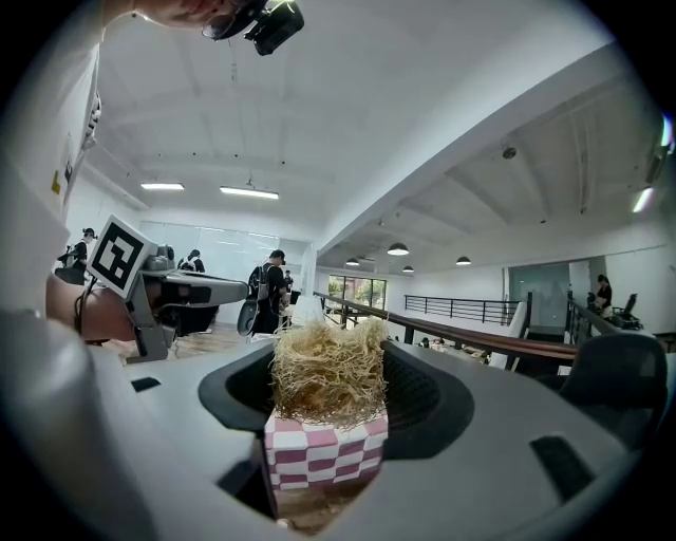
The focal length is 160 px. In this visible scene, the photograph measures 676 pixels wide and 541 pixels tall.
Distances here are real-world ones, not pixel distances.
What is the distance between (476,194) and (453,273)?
12.510 feet

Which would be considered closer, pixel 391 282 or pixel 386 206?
pixel 386 206

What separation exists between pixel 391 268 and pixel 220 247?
267.44 inches

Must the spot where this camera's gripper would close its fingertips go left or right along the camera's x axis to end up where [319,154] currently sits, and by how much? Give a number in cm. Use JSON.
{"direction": "left", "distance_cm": 28.9}

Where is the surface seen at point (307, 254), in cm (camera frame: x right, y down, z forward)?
(-74.7, -31.6, 445.8)

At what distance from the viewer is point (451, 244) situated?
588.6cm

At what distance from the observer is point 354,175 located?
2.437 m

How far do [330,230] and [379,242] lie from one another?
407.4 centimetres

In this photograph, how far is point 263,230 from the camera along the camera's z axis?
3.934m

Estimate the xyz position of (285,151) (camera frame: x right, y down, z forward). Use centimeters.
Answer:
(-97.3, -227.7, 273.4)

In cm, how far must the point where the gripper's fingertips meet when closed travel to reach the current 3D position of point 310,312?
87.8

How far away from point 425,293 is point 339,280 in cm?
423.4

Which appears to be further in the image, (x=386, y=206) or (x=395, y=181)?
(x=386, y=206)

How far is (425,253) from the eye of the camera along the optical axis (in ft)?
23.779

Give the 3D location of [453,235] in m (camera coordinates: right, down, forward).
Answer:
(4.644, -1.177, 5.326)

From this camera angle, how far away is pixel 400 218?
185.14 inches

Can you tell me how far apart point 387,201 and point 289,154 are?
2.457 meters

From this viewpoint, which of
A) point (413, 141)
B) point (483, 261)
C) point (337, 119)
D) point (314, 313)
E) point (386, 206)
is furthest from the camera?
point (483, 261)

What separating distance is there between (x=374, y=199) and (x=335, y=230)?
1449mm

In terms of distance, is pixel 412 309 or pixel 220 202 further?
pixel 412 309

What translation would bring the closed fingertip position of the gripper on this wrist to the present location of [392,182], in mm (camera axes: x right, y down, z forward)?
(571, -861, 1296)

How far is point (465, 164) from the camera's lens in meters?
2.228

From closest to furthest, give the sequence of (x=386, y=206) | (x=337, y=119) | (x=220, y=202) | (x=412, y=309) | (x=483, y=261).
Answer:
(x=386, y=206) < (x=337, y=119) < (x=220, y=202) < (x=483, y=261) < (x=412, y=309)

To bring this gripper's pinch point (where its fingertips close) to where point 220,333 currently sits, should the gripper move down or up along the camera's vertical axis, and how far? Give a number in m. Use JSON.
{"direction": "down", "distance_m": 1.392}

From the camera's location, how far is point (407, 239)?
20.508 feet

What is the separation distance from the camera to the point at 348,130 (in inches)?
88.44

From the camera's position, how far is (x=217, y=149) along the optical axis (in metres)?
2.438
